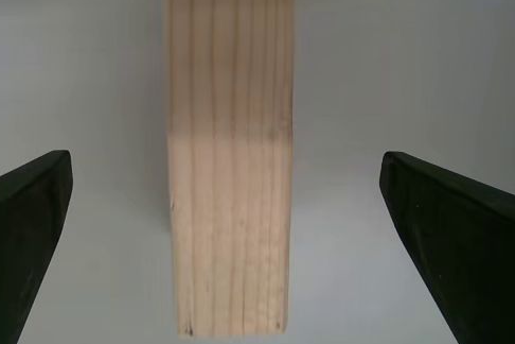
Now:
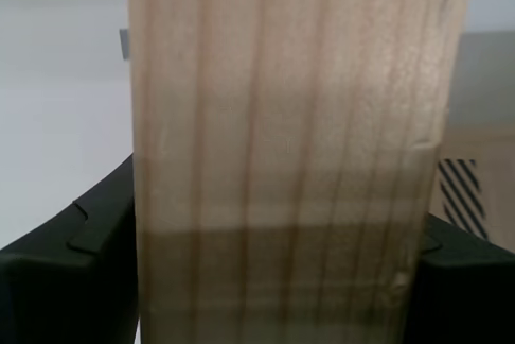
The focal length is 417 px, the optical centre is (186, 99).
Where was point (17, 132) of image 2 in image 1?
out of view
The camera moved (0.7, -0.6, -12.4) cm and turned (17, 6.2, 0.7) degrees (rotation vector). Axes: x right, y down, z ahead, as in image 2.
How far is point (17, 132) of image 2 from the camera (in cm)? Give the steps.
Match in image 1: out of view, so can't triangulate
Depth ≈ 29.6 cm
